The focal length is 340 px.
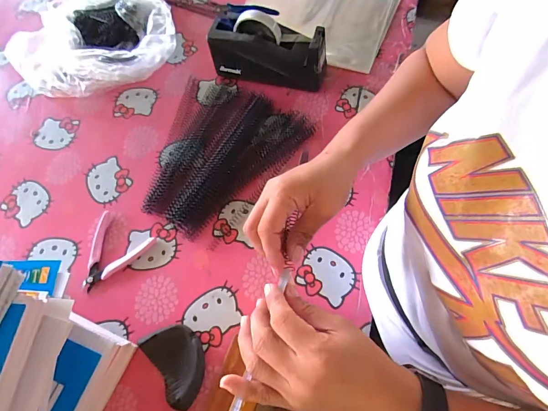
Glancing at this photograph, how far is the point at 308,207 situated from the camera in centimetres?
29.2

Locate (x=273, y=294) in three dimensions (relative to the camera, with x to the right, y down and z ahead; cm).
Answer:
(-0.1, 7.0, 26.6)

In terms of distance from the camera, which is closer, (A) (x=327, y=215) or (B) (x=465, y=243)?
(B) (x=465, y=243)

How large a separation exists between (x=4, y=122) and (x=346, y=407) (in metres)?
0.760

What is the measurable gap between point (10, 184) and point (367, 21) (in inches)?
29.60

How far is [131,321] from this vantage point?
479mm

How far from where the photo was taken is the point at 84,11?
713 mm

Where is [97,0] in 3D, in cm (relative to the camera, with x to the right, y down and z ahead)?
(-37.1, -43.1, 70.8)

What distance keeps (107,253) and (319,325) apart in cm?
38.7

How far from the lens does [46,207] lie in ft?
1.862

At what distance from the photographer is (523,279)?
20.8 cm

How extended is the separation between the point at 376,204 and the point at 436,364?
0.247 m

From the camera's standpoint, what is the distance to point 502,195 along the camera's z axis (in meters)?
0.222

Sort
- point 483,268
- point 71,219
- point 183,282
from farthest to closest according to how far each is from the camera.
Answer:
point 71,219, point 183,282, point 483,268

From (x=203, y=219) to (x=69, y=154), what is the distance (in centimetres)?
29.1

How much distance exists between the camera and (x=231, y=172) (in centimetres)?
55.4

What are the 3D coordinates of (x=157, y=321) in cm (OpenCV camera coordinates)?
(-16.5, 16.4, 47.6)

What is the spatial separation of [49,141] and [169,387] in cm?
49.2

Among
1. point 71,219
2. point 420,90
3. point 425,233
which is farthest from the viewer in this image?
point 71,219

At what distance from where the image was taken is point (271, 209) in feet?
0.911

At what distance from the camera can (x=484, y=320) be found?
0.230m

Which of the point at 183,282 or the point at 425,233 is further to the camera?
the point at 183,282

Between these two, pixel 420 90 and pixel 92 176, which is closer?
pixel 420 90
